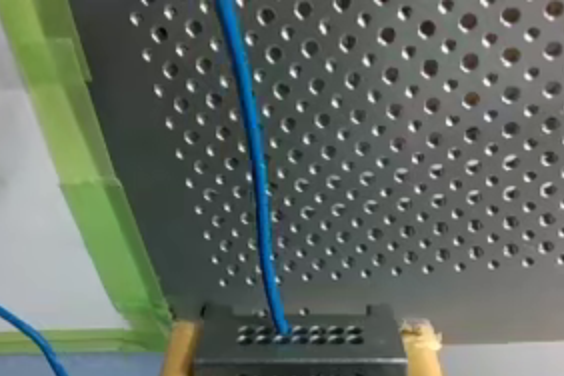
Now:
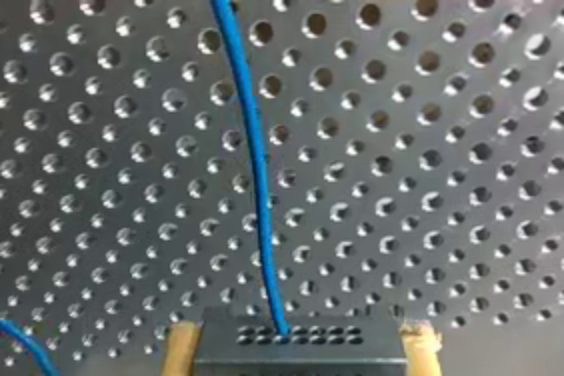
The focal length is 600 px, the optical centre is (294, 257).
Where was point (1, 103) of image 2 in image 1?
[256, 76]
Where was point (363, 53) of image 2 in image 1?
[546, 35]
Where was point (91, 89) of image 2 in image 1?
[327, 65]
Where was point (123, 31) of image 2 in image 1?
[361, 20]
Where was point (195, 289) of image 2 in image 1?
[380, 225]
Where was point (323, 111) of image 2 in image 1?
[508, 80]
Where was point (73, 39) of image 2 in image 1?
[321, 27]
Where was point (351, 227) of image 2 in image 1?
[517, 175]
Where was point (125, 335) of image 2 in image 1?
[316, 263]
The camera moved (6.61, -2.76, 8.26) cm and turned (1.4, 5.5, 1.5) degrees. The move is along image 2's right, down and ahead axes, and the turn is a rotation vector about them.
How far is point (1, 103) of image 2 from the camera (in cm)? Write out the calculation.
Same point in image 1: (256, 76)
Lens distortion: small
With the camera's turn undone = (256, 76) rotated by (-1.4, -5.5, -1.5) degrees = (194, 92)
Disparity in x = 194 - 1 = 193 px
Pixels from centre = 194 - 294 = -100 px
Depth = (focal length * move right - pixels from centre * move ahead) / disparity = (600 * 6.61 - (-100) * 8.26) / 193 = (3966 - (-826)) / 193 = 4792 / 193 = 24.8 cm
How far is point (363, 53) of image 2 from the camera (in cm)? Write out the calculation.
Same point in image 1: (546, 35)
Lens distortion: small
With the camera's turn undone = (546, 35) rotated by (-1.4, -5.5, -1.5) degrees = (473, 53)
Disparity in x = 473 - 363 = 110 px
Pixels from centre = 473 - 294 = 179 px
Depth = (focal length * move right - pixels from centre * move ahead) / disparity = (600 * 6.61 - 179 * 8.26) / 110 = (3966 - 1478.54) / 110 = 2487.46 / 110 = 22.6 cm
